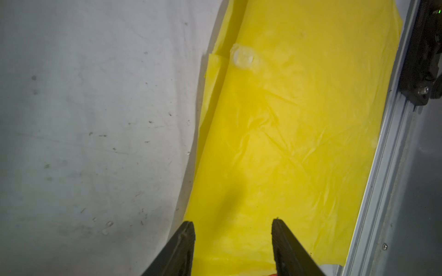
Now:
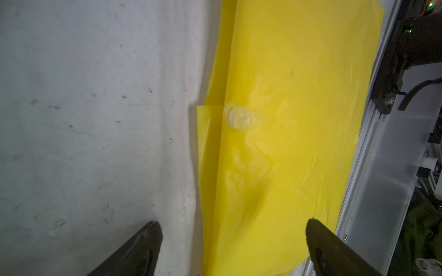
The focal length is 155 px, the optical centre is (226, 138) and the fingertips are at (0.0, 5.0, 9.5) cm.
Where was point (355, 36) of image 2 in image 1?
[373, 31]
